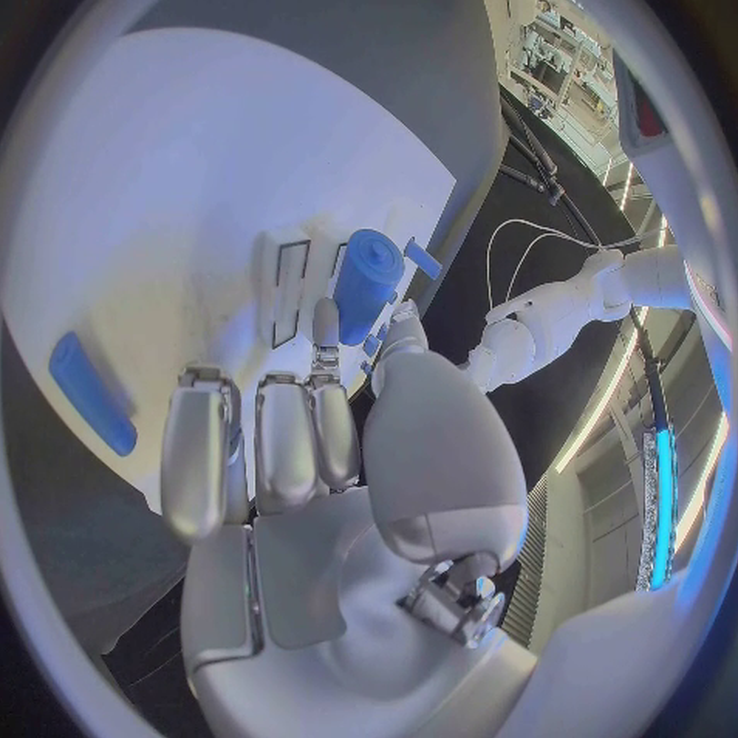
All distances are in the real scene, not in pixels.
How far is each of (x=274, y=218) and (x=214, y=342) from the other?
0.058 meters

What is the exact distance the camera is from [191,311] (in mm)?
68

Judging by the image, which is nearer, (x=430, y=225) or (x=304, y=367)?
(x=304, y=367)

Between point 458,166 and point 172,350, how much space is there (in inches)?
13.09

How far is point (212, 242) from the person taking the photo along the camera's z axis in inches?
2.43

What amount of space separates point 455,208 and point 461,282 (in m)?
0.370

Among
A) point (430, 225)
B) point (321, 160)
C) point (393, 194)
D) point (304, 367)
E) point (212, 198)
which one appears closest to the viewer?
point (212, 198)

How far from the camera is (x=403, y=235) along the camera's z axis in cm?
20.0

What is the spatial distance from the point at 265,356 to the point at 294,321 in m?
0.034

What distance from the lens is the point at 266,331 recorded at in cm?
11.2

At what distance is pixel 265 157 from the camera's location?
59mm

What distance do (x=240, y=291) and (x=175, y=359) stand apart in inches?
1.62

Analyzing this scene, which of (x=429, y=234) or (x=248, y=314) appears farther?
(x=429, y=234)

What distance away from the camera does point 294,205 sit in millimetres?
84

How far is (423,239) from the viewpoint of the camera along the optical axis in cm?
25.5

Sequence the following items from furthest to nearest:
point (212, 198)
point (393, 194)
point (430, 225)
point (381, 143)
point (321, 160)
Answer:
point (430, 225) > point (393, 194) > point (381, 143) > point (321, 160) > point (212, 198)

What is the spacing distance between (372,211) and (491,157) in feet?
1.386

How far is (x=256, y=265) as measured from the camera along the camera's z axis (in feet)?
0.284

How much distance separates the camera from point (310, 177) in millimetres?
81

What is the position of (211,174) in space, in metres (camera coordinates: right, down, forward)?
(-0.054, -0.054, 0.047)

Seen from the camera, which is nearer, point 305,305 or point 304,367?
point 305,305

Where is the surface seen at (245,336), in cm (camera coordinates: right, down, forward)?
(-7.1, -1.5, 10.6)

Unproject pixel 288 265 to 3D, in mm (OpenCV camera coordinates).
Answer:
(-39, -40, 92)
